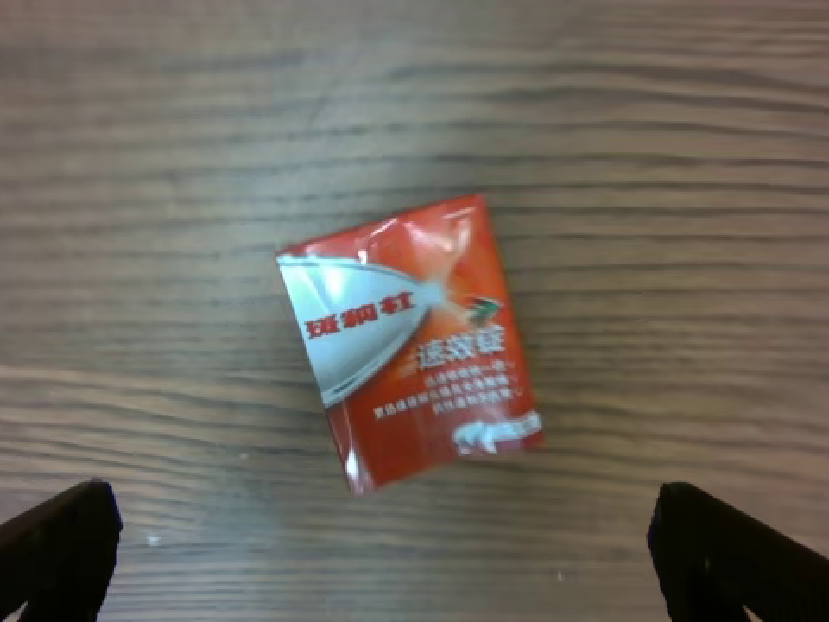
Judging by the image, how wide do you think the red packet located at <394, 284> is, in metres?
0.068 m.

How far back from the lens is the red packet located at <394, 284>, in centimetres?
18.4 cm.

